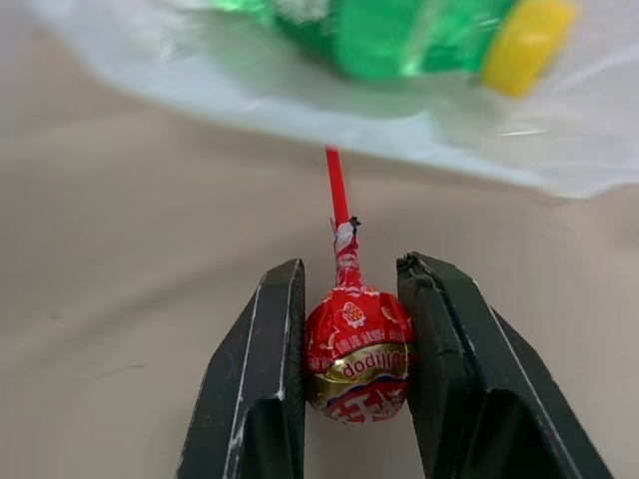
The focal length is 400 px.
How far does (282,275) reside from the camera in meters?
0.082

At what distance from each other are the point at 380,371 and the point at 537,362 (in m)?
0.026

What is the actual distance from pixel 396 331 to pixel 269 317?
0.082 feet

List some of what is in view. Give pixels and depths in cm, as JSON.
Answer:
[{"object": "red lollipop", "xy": [357, 355], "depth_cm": 7.3}]

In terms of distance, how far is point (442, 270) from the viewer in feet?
0.261

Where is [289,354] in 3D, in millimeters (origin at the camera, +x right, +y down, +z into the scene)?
(-4, 19, 64)

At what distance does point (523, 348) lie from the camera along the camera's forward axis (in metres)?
0.063

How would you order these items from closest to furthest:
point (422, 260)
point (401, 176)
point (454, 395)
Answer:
point (454, 395) → point (422, 260) → point (401, 176)

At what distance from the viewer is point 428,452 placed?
0.071 m

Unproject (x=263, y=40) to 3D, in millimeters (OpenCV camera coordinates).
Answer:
(-18, -71, 139)

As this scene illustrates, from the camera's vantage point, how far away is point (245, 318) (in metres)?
0.071

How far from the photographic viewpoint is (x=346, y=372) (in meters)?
0.073

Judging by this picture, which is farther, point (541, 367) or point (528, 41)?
point (528, 41)

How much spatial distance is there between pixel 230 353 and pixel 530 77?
0.360 feet

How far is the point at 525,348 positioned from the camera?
6.3 centimetres

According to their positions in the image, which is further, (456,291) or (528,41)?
(528,41)

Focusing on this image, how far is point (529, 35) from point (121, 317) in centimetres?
13.0

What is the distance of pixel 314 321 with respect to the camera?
8.1 centimetres
